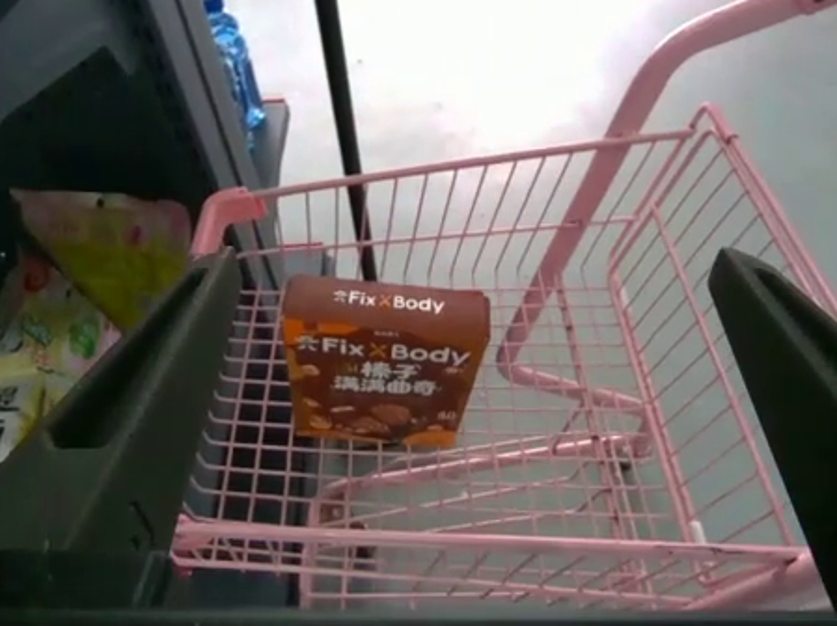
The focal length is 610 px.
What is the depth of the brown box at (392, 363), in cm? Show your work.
Real size ~ 13.3 cm
Endpoints: (285, 353), (476, 371)
Size in the image = sqrt((476 - 285)**2 + (371 - 353)**2) = 192 px
Distance = focal length * real size / size in the image = 610 * 13.3 / 192 = 42.3 cm
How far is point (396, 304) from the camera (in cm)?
40.3
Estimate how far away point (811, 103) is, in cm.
190.0
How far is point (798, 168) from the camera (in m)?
1.716
